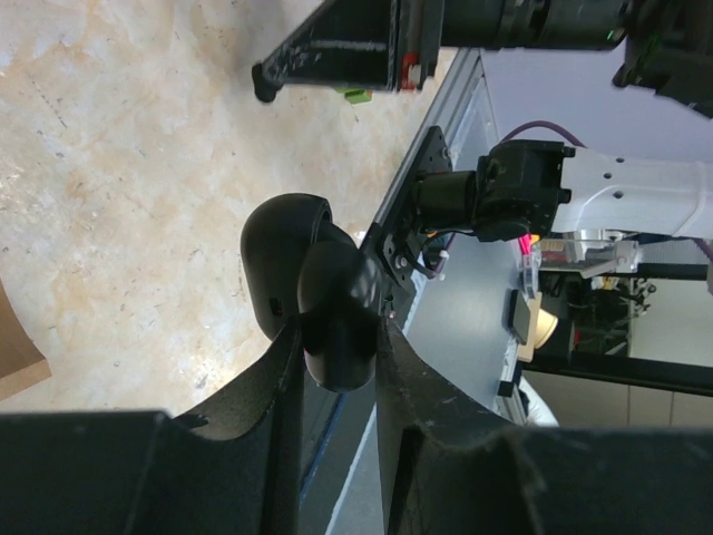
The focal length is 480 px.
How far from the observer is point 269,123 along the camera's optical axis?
331 mm

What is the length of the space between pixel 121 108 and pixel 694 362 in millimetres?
5080

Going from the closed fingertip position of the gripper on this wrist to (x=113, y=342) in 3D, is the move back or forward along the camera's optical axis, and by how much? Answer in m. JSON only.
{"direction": "forward", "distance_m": 0.089}

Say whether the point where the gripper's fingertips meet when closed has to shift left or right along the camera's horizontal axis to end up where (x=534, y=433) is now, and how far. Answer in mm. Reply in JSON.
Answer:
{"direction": "right", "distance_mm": 18}

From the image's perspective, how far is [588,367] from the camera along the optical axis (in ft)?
14.077

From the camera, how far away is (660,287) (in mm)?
4629

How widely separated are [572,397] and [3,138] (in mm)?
4786

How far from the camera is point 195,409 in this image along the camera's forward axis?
0.080 metres

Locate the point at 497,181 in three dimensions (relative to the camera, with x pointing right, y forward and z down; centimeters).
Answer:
(12.9, 44.6, -7.9)

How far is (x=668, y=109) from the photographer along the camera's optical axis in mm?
671

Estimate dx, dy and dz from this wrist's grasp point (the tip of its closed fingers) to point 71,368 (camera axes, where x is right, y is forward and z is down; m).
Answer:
(-0.130, 0.072, 0.028)

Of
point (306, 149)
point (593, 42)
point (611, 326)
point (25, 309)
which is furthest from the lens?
point (611, 326)

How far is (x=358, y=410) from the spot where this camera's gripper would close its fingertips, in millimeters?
313

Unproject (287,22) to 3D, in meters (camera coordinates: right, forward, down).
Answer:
(-0.049, 0.342, -0.175)

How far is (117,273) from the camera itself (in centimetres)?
23.9

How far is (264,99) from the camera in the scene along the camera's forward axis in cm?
30.6

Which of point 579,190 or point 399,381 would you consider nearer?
point 399,381

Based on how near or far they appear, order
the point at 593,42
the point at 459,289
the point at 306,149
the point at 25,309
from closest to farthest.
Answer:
the point at 25,309, the point at 593,42, the point at 306,149, the point at 459,289

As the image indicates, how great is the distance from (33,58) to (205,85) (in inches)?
3.80

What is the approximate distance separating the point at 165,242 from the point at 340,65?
144 millimetres

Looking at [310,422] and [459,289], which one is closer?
[310,422]

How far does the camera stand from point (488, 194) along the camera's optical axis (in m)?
0.453

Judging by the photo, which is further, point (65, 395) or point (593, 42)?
point (593, 42)

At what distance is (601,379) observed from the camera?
4.188m

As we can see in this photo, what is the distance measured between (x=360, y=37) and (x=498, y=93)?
53.9 centimetres

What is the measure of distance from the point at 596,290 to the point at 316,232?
5443 millimetres

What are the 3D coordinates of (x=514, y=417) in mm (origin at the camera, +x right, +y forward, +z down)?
(289, 890, 275)
